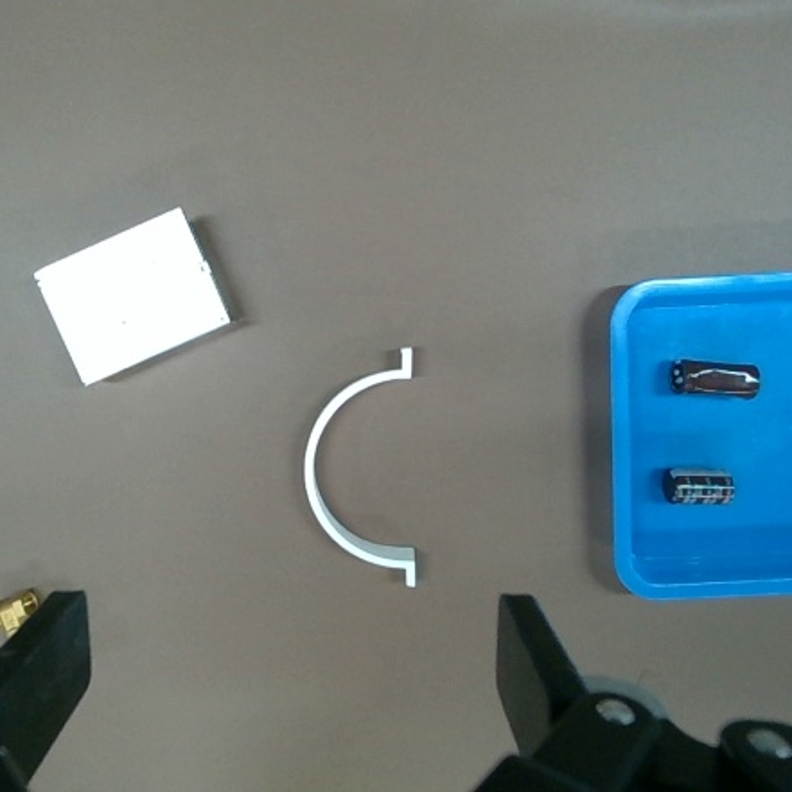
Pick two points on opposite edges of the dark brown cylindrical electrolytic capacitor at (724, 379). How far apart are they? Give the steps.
Physical size ≈ 6.7 cm
Endpoints: (670, 375), (758, 382)
Size in pixels = √((758 − 670)² + (382 − 375)²) = 88 px
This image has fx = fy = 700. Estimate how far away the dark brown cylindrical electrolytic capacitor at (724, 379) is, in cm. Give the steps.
Depth = focal length × physical size / size in pixels = 700 × 6.7 / 88 = 53.3 cm
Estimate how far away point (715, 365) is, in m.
0.559
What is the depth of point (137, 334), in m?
0.553
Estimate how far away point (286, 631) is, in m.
0.611
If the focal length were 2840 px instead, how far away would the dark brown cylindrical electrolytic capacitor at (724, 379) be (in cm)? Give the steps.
Depth = focal length × physical size / size in pixels = 2840 × 6.7 / 88 = 216.2 cm
